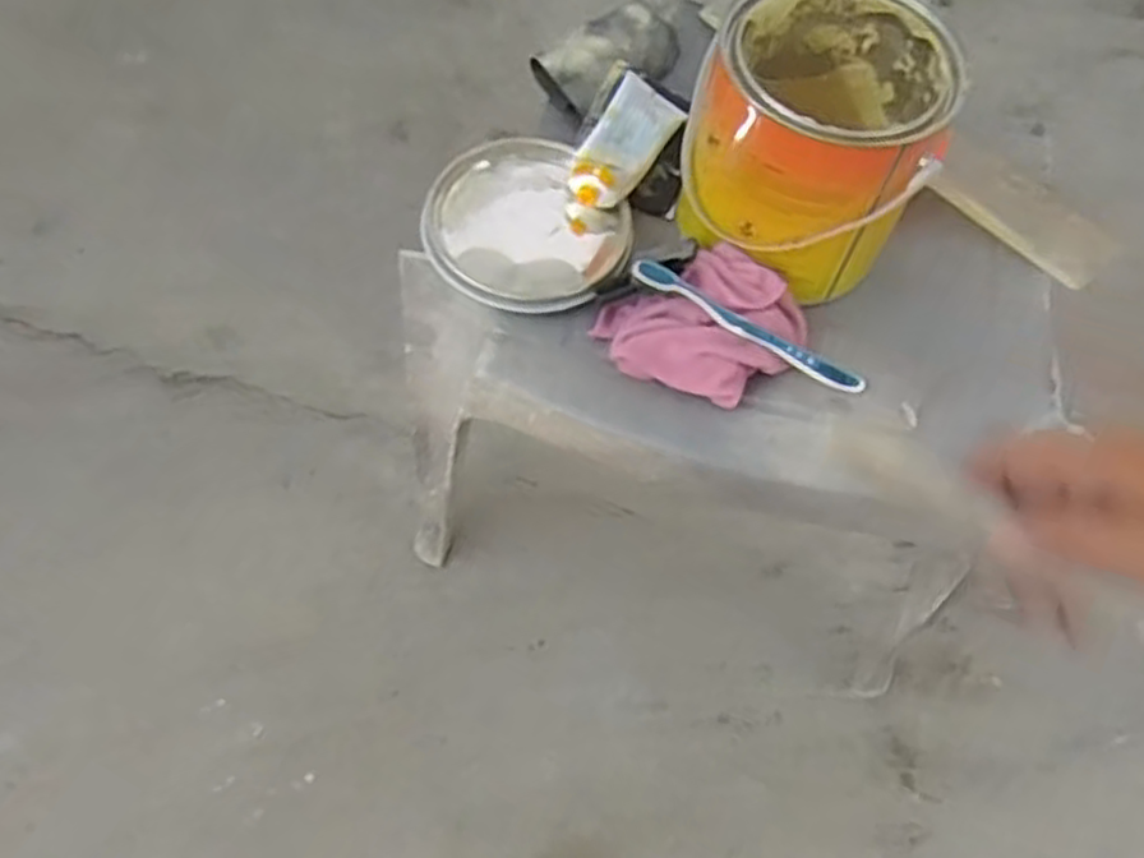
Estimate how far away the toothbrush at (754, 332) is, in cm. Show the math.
Opposite edges: (632, 263), (863, 391)
Physical size across the view ≈ 17.7 cm
Size in pixels = √((863 − 632)² + (391 − 263)²) = 264 px
Focal length ≈ 950 px
Depth = focal length × physical size / size in pixels = 950 × 17.7 / 264 = 63.7 cm
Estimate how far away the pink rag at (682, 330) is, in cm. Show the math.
Opposite edges: (625, 374), (784, 281)
Physical size across the view ≈ 12.6 cm
Size in pixels = √((784 − 625)² + (374 − 281)²) = 184 px
Depth = focal length × physical size / size in pixels = 950 × 12.6 / 184 = 65.1 cm
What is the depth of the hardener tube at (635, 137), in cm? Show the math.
Opposite edges: (655, 84), (584, 205)
Physical size across the view ≈ 10.7 cm
Size in pixels = √((655 − 584)² + (205 − 84)²) = 140 px
Depth = focal length × physical size / size in pixels = 950 × 10.7 / 140 = 72.6 cm
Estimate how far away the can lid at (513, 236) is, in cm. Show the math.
Opposite edges: (419, 225), (633, 225)
Physical size across the view ≈ 15.6 cm
Size in pixels = 633 − 419 = 214 px
Depth = focal length × physical size / size in pixels = 950 × 15.6 / 214 = 69.3 cm
